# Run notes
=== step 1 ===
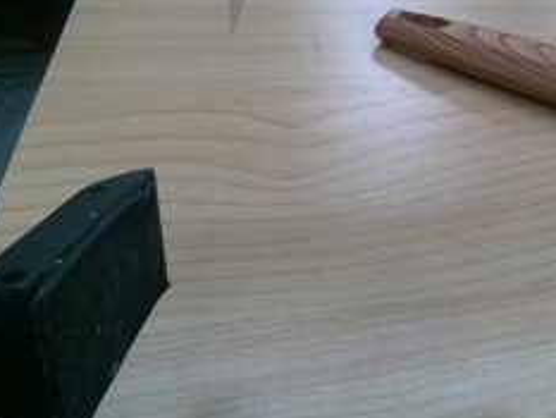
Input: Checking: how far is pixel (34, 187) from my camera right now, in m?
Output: Roughly 0.168 m
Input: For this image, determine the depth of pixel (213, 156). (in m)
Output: Roughly 0.173 m
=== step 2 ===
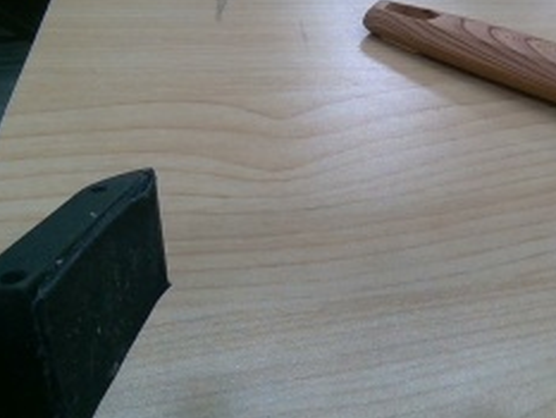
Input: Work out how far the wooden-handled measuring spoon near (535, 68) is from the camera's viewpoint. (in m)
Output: Roughly 0.172 m
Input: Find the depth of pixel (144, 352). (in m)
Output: Roughly 0.127 m
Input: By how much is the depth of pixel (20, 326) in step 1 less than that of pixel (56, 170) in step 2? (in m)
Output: 0.101 m
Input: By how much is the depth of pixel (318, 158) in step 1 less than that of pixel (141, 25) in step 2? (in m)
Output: 0.048 m
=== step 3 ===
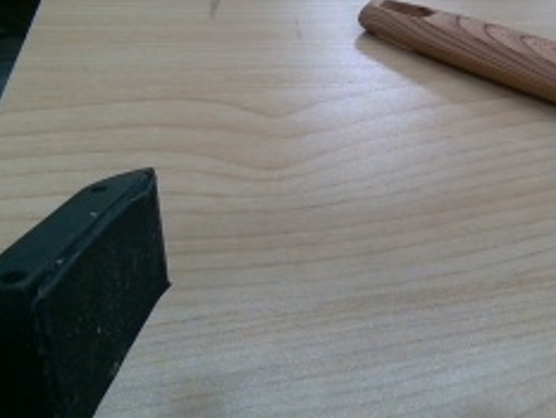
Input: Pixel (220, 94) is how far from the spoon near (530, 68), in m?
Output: Roughly 0.110 m
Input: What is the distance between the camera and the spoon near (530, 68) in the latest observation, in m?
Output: Roughly 0.172 m
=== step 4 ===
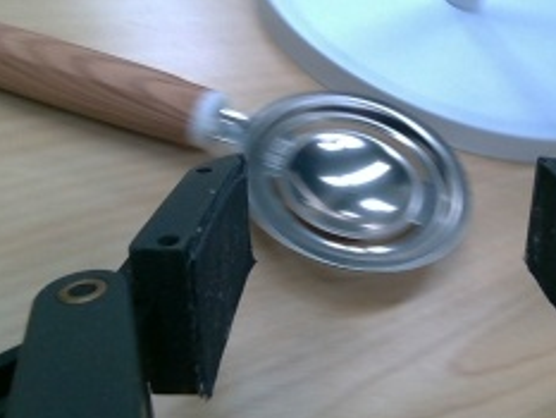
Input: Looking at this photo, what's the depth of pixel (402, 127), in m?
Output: Roughly 0.173 m
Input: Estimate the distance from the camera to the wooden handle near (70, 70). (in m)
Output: Roughly 0.160 m
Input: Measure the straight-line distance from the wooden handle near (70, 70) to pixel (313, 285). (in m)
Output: Roughly 0.096 m
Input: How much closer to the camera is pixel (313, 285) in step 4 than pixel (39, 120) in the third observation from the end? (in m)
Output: 0.035 m
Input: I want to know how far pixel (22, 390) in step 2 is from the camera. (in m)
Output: Roughly 0.068 m
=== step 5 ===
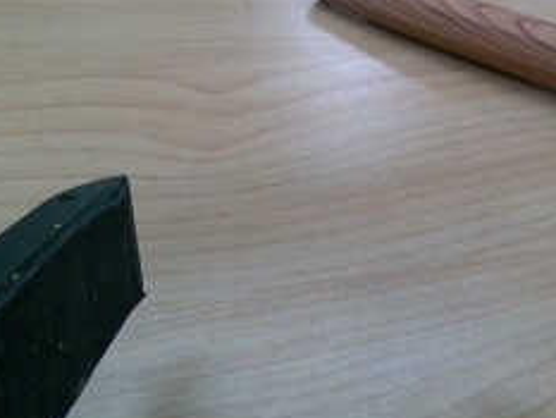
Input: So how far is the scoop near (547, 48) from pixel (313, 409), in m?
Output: Roughly 0.132 m
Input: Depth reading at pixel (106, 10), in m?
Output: Roughly 0.198 m
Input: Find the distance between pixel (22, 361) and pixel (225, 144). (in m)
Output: Roughly 0.100 m
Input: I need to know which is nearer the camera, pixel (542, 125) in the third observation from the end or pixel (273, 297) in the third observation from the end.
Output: Pixel (273, 297) in the third observation from the end
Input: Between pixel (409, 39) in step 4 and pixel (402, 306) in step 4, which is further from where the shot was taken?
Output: Pixel (409, 39) in step 4
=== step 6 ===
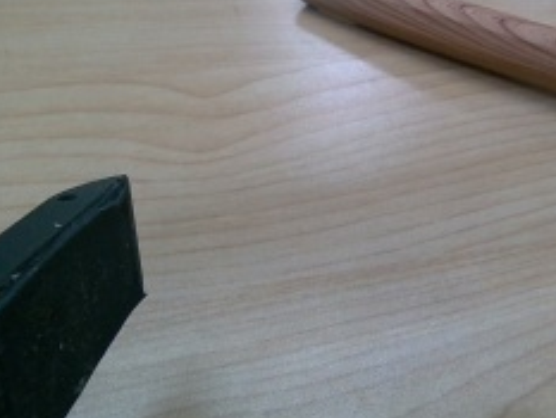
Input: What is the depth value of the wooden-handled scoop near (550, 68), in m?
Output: Roughly 0.160 m
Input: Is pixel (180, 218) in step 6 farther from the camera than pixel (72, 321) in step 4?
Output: Yes
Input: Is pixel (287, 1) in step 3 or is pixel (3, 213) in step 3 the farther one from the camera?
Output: Pixel (287, 1) in step 3
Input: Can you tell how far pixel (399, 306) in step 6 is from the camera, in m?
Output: Roughly 0.126 m
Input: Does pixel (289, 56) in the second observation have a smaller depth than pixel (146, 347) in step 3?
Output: No
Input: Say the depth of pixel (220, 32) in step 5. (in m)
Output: Roughly 0.190 m
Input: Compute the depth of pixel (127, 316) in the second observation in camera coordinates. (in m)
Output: Roughly 0.086 m
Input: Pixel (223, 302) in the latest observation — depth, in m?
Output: Roughly 0.129 m
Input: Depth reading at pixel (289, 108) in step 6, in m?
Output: Roughly 0.169 m
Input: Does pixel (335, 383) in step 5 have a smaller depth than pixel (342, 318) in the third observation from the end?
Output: Yes
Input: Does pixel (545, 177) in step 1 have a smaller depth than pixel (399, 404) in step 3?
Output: No
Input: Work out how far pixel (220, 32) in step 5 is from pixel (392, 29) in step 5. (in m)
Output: Roughly 0.063 m
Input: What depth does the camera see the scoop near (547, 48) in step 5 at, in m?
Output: Roughly 0.157 m
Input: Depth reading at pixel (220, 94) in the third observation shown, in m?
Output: Roughly 0.186 m
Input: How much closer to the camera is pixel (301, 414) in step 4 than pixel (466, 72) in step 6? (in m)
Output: 0.057 m
